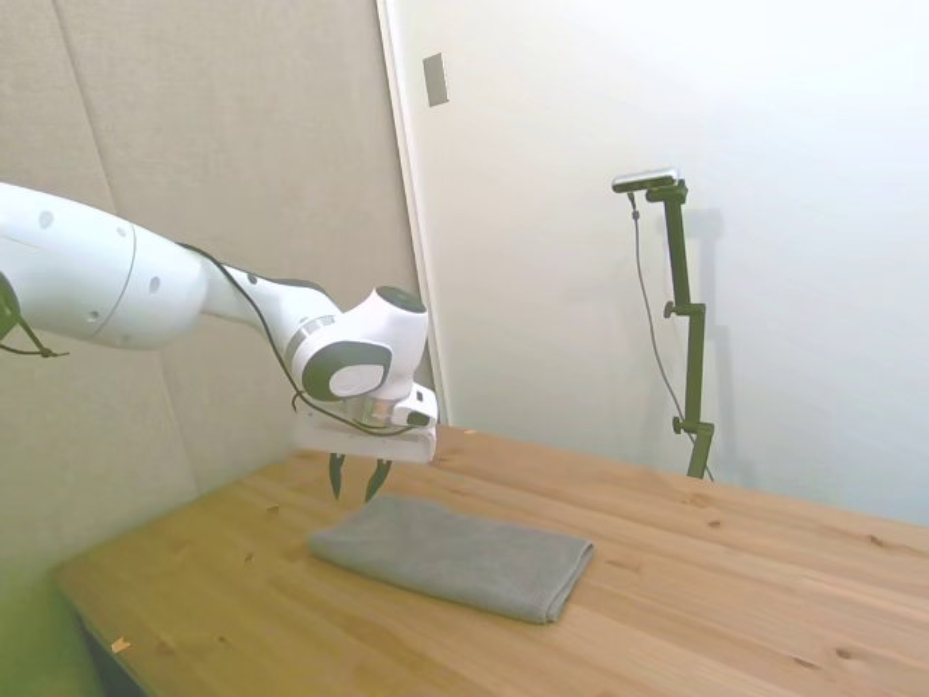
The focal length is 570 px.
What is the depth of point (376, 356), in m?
0.670
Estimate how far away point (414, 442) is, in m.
0.810
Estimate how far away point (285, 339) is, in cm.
67.2
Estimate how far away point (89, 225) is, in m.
0.443
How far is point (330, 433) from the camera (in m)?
0.786
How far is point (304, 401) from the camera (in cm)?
77.2
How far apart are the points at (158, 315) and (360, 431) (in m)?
0.361
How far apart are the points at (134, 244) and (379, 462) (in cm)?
46.3
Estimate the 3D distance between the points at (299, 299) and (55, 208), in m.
0.293
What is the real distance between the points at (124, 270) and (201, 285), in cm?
7.2
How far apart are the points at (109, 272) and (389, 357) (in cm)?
31.4
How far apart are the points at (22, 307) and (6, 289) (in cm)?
3.7
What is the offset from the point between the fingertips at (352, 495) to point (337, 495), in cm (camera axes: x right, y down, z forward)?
-1.8, -0.5, -1.8
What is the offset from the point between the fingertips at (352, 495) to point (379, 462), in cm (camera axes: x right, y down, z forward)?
4.8, -5.9, -4.2
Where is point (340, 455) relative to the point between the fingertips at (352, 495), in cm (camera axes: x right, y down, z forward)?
-0.5, -7.3, -5.7
